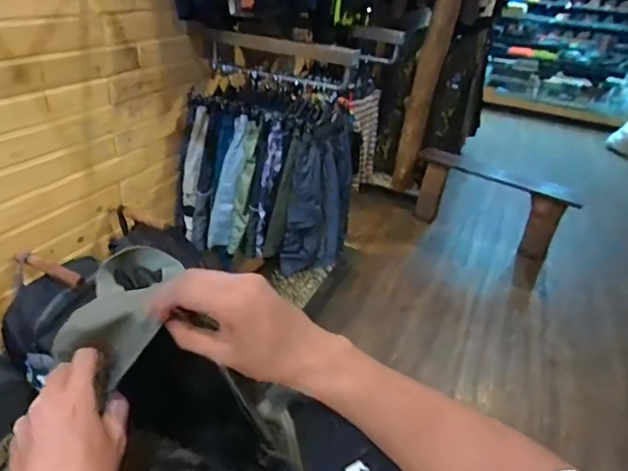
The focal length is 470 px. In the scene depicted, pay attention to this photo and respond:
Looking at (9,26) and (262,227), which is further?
(262,227)

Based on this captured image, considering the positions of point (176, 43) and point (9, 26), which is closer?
point (9, 26)

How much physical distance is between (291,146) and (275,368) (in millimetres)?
1113

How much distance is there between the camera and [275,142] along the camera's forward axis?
1413 mm

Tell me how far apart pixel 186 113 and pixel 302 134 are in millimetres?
413

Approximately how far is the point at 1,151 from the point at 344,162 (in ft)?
3.485

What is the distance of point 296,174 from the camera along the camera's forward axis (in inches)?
56.57

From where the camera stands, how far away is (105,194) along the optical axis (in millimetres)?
1302

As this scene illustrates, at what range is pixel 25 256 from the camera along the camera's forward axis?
1.087 metres

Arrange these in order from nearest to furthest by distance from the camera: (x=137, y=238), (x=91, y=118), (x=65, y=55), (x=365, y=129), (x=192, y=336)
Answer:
(x=192, y=336), (x=65, y=55), (x=91, y=118), (x=137, y=238), (x=365, y=129)

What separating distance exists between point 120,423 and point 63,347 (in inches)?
3.68

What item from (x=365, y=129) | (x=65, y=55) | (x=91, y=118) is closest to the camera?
(x=65, y=55)

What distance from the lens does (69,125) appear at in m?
1.105

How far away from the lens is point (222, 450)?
56.5 centimetres

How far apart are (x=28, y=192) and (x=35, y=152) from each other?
3.83 inches

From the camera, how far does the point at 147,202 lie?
4.797 feet

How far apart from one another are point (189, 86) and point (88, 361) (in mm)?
1283

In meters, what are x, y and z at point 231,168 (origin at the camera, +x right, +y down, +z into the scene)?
(-0.268, -0.214, 1.489)

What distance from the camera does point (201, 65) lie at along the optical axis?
5.020 feet

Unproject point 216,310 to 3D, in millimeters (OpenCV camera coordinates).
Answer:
(-72, 55, 342)

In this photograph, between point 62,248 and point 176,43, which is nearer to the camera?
point 62,248

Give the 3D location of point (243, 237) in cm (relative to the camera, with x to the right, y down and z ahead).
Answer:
(-23.7, 0.6, 154.9)

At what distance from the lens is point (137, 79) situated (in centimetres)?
127.0
